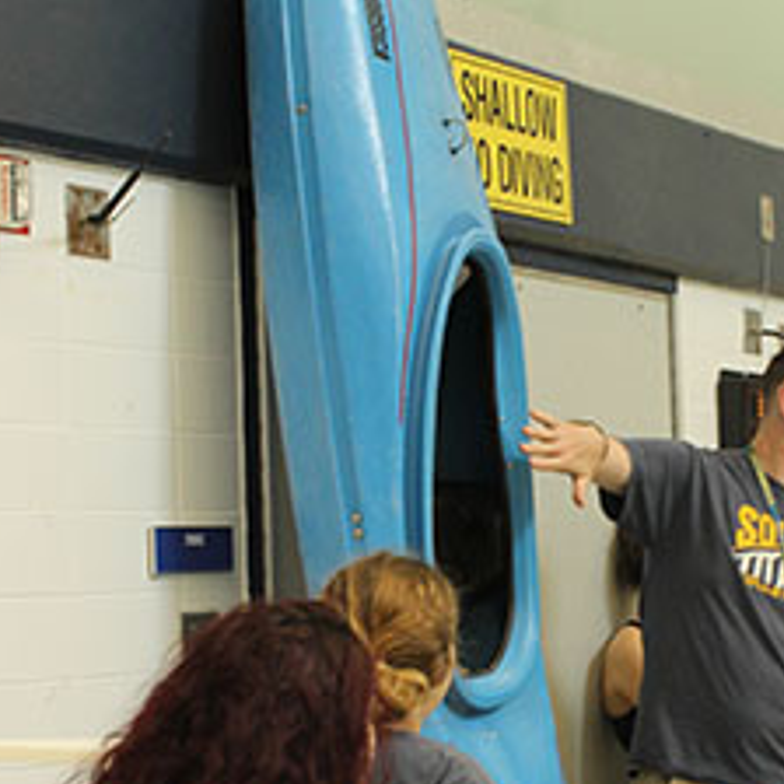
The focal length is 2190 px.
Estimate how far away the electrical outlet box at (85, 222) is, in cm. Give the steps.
Edge pixels: (86, 185), (88, 260)
Actual size: about 10.8 cm
Size in the image = sqrt((88 - 86)^2 + (260 - 185)^2) = 75 px
Depth = focal length * actual size / size in the image = 2190 * 10.8 / 75 = 315.4 cm
